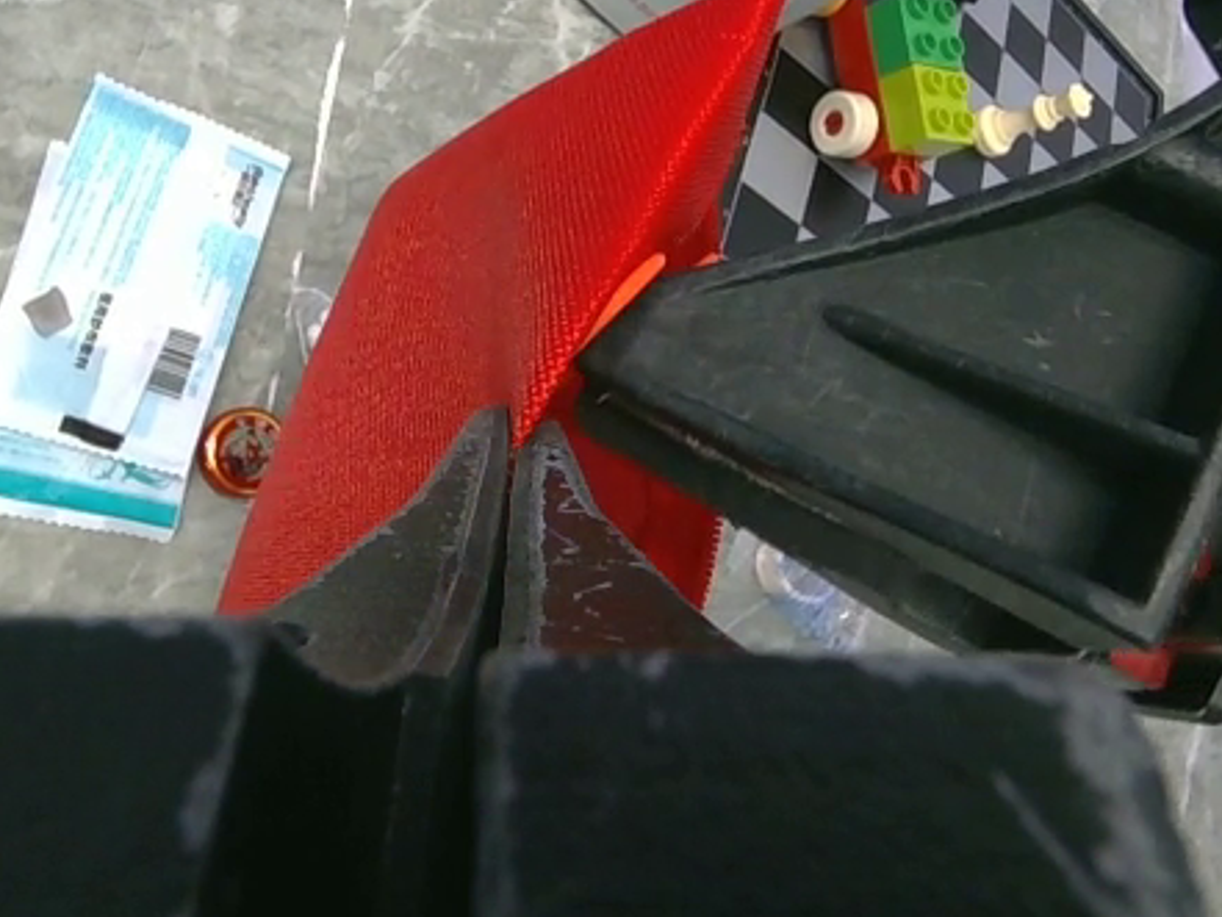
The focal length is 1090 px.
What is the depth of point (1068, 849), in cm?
3.0
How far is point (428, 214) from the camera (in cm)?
20.6
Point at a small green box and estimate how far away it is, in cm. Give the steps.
Location: (915, 29)
Endpoints: (871, 36), (956, 27)
Span in the image = sqrt((956 - 871)^2 + (36 - 27)^2) = 85 px
True span ≈ 3.6 cm
Distance = focal length * true span / span in the image = 1090 * 3.6 / 85 = 46.2 cm
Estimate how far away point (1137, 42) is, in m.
0.71
